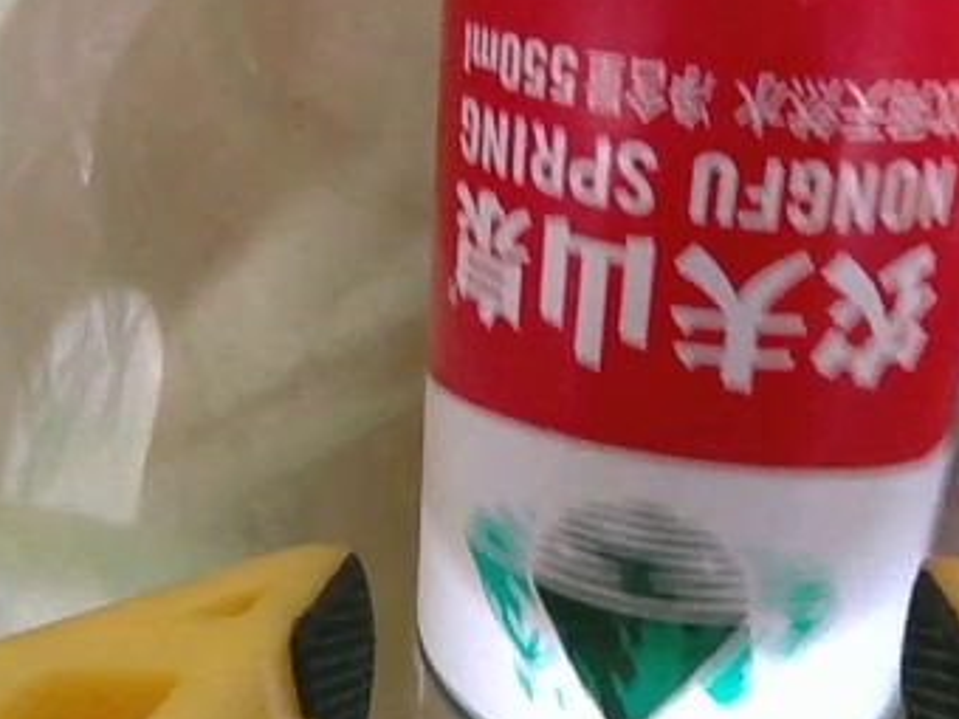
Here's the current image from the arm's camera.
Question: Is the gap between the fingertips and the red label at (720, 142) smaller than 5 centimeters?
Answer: yes

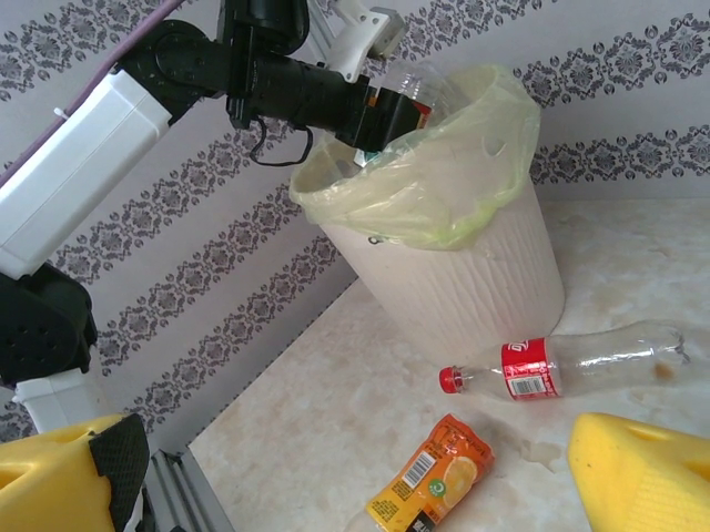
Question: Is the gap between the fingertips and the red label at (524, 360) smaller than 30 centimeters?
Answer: no

